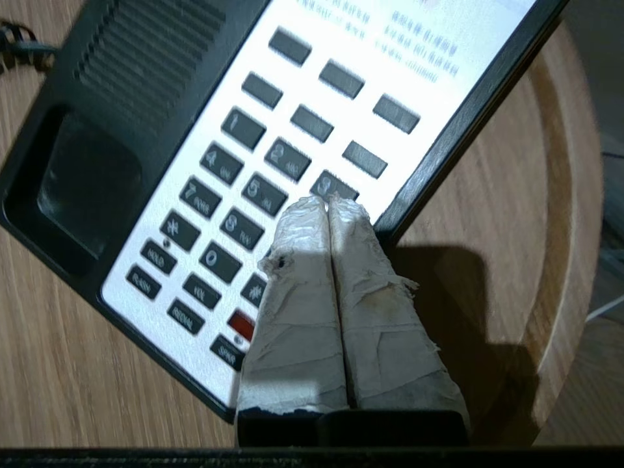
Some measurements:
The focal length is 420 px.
depth of point column 49, row 179
1) 171 mm
2) 337 mm
Answer: 1) 171 mm
Guess how far point column 140, row 418 is from the lens.
1) 117 mm
2) 294 mm
3) 186 mm
Answer: 3) 186 mm
Length of the straight line joining point column 84, row 90 and point column 130, row 299?
1) 41 mm
2) 82 mm
3) 164 mm
Answer: 2) 82 mm
Range to point column 84, row 90?
1) 95 mm
2) 260 mm
3) 57 mm
4) 157 mm
Answer: 4) 157 mm
Depth to point column 242, row 86, please.
1) 39 mm
2) 75 mm
3) 20 mm
4) 145 mm
Answer: 4) 145 mm
